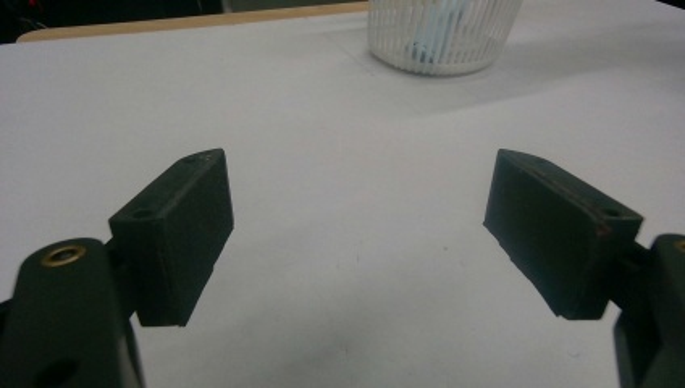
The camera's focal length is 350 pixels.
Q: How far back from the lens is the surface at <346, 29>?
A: 14.4 inches
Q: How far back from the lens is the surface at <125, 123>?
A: 8.6 inches
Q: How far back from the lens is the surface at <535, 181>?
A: 3.6 inches
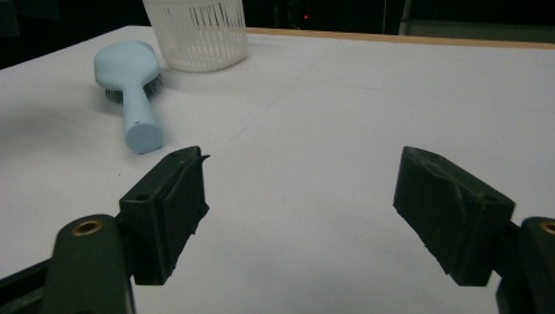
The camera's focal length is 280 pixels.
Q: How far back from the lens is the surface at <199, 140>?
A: 9.9 inches
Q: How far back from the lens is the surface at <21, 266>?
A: 6.6 inches
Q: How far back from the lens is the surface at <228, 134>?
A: 10.0 inches
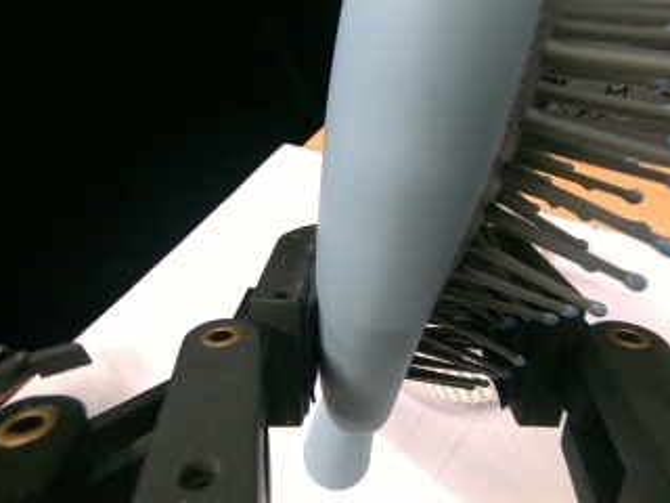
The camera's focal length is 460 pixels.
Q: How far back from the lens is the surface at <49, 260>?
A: 39.1 inches
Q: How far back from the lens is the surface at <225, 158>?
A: 49.4 inches
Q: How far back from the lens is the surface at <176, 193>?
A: 46.0 inches
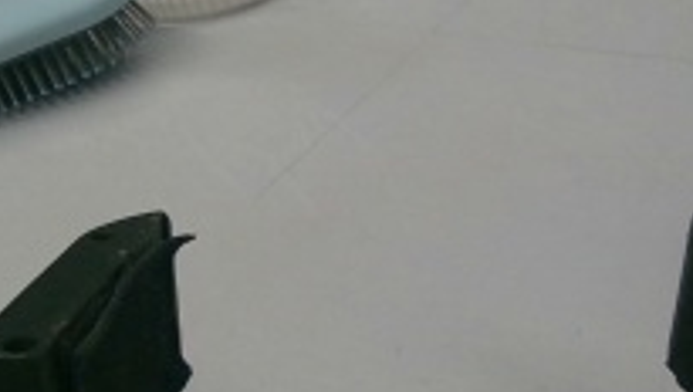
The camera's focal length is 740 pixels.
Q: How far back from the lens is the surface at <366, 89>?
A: 11.8 inches
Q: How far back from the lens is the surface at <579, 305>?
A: 7.4 inches
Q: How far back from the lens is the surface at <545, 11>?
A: 13.2 inches
